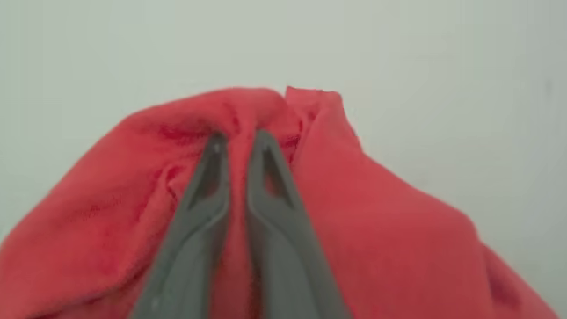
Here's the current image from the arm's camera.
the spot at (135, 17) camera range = 39.6 centimetres.
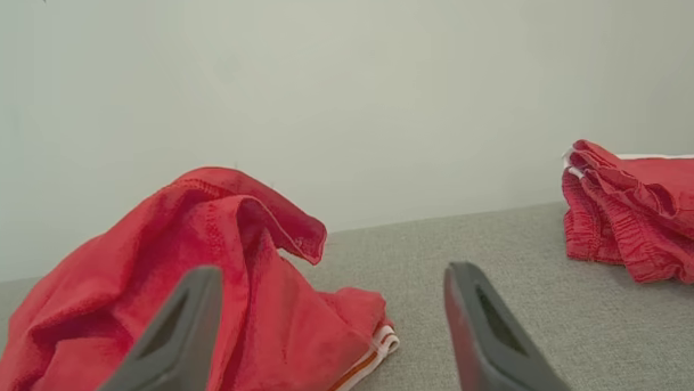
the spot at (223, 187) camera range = 27.0 centimetres.
